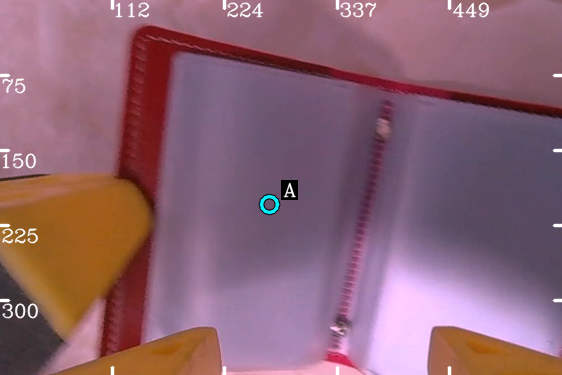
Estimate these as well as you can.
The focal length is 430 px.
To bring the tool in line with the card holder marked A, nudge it left.
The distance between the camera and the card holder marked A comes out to 128 mm.
